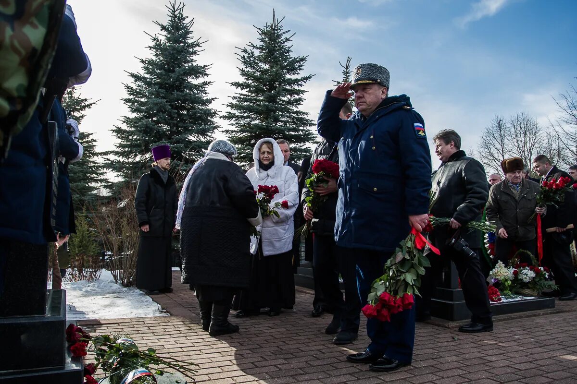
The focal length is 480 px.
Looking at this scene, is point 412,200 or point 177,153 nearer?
point 412,200

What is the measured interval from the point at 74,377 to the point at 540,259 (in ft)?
25.2

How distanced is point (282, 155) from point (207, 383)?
3679 millimetres

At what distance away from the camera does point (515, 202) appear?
25.8ft

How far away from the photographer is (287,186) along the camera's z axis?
6375mm

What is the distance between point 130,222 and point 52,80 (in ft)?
22.3

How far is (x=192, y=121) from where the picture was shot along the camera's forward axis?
17.5 meters

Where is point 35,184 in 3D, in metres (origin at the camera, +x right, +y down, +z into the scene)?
(-0.93, -0.03, 1.75)

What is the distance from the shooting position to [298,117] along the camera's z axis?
19.2m

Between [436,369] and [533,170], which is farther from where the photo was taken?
[533,170]

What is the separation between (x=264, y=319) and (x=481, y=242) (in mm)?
2735

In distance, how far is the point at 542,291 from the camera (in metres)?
7.93

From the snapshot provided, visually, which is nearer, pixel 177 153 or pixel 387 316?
pixel 387 316

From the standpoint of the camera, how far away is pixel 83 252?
9.87 meters

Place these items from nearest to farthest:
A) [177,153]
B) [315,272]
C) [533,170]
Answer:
[315,272]
[533,170]
[177,153]

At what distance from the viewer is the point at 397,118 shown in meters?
3.84

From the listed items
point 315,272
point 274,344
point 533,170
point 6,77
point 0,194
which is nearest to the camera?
point 6,77

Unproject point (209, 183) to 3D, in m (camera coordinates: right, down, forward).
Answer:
(-0.84, -0.09, 5.05)

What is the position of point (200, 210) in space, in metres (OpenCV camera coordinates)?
(-0.92, 0.20, 5.03)

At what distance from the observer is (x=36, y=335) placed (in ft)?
8.21

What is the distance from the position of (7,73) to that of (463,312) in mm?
5689

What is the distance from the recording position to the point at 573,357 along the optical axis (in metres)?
4.15

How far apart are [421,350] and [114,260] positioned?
6100mm
